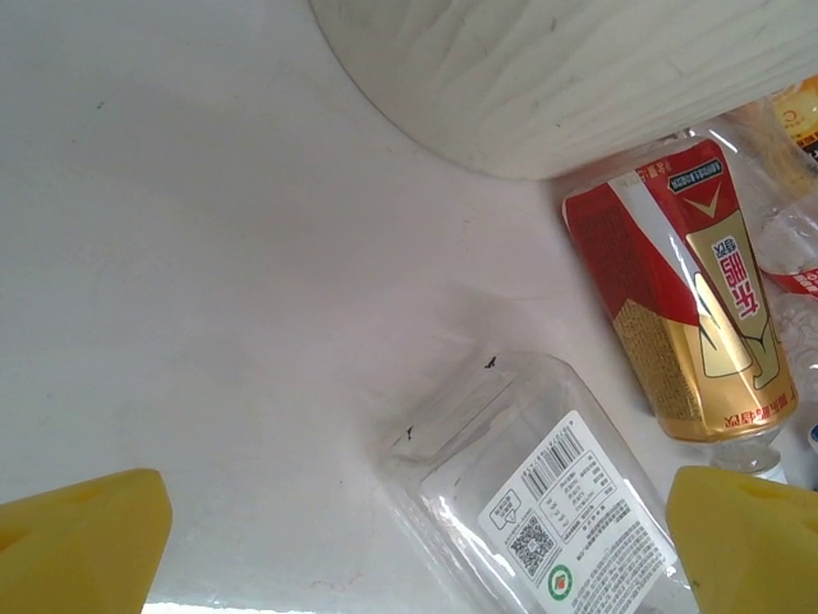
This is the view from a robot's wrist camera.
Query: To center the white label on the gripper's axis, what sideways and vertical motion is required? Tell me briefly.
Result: Go 64 millimetres right and 94 millimetres down.
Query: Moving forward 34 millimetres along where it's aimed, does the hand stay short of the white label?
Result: yes
